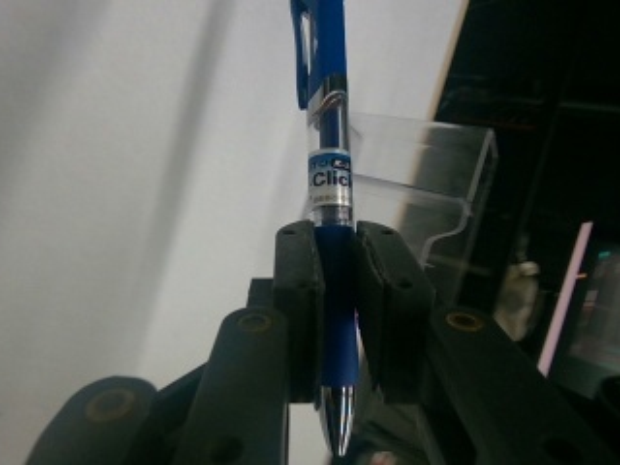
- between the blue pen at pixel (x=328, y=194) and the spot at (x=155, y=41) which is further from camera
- The spot at (x=155, y=41)
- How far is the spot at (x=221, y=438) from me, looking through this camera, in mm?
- About 48 millimeters
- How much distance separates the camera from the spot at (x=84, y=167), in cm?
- About 14 centimeters
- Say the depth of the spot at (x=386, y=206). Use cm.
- About 26 centimeters
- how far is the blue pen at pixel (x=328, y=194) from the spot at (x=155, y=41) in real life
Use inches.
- About 4 inches
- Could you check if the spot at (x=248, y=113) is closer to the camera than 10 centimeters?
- No
